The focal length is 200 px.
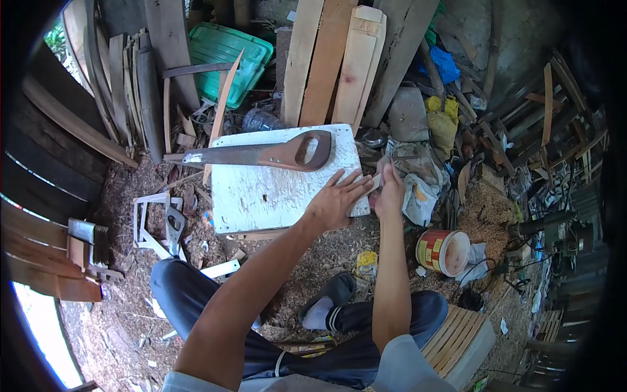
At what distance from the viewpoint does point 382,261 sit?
14.17 inches

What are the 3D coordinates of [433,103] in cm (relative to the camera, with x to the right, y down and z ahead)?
(65.2, -48.7, 82.2)

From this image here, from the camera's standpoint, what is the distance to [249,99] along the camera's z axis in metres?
0.91

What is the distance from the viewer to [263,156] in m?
0.42

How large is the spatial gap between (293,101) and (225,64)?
32.6cm

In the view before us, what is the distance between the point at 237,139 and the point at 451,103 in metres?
1.08

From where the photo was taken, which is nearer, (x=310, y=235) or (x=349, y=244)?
(x=310, y=235)

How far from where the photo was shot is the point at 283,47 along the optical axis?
2.090ft

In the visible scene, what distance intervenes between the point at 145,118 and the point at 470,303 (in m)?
1.89

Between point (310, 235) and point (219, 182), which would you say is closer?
point (310, 235)

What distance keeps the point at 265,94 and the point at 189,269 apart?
2.853ft

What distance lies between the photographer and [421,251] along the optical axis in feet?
2.46

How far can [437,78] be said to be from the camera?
0.71 metres

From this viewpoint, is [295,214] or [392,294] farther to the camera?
[295,214]

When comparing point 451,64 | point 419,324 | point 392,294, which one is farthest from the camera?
point 451,64

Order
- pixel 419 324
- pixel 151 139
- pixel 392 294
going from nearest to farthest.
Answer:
pixel 392 294, pixel 419 324, pixel 151 139

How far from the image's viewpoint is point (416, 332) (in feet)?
1.21

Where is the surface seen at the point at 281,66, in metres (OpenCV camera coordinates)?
(-0.119, -0.562, 0.733)

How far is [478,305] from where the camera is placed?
69.3 cm

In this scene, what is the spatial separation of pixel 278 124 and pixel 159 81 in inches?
23.60

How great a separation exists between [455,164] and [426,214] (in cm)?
49.6

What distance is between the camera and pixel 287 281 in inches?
28.42

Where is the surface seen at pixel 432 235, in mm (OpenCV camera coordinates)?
(527, 165, 732)
